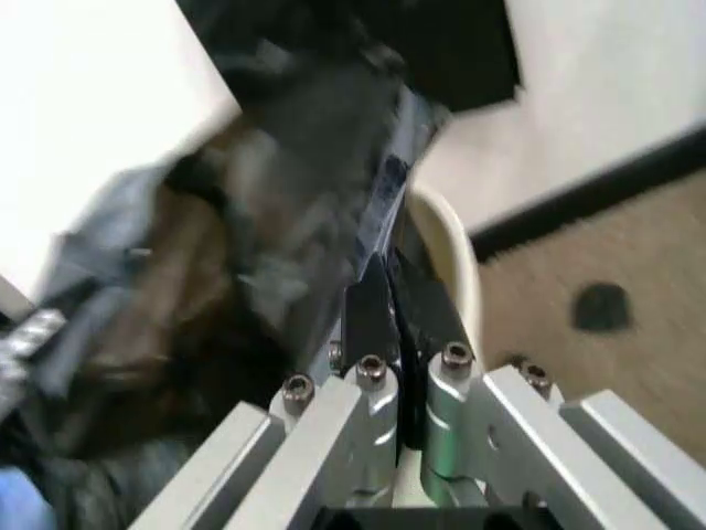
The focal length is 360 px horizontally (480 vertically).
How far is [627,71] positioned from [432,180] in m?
0.24

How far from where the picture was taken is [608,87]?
425mm

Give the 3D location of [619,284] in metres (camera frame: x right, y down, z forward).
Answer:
(0.336, 0.016, 0.439)

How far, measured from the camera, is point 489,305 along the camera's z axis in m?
0.52

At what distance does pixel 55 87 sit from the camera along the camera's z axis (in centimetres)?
48.0

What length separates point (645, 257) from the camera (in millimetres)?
438

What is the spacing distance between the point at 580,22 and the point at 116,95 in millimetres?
578

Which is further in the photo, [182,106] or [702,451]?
[182,106]

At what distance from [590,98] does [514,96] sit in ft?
0.43

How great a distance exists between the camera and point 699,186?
17.72 inches

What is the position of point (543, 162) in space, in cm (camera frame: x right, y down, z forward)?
(26.4, -10.6, 48.1)

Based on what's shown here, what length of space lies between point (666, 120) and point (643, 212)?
0.09 m

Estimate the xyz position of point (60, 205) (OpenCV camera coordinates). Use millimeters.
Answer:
(-471, -76, 582)

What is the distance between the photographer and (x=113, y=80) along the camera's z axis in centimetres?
46.8

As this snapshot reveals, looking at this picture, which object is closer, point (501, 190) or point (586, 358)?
point (586, 358)

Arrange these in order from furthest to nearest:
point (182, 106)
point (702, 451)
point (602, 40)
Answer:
point (182, 106)
point (602, 40)
point (702, 451)

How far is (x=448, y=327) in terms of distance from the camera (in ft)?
0.34

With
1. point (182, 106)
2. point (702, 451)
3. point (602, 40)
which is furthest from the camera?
point (182, 106)

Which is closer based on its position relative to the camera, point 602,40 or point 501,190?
point 602,40

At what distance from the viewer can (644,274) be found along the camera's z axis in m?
0.43

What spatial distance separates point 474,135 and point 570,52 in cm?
12.2

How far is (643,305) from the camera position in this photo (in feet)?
1.35

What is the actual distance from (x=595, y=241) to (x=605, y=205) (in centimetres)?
4.4
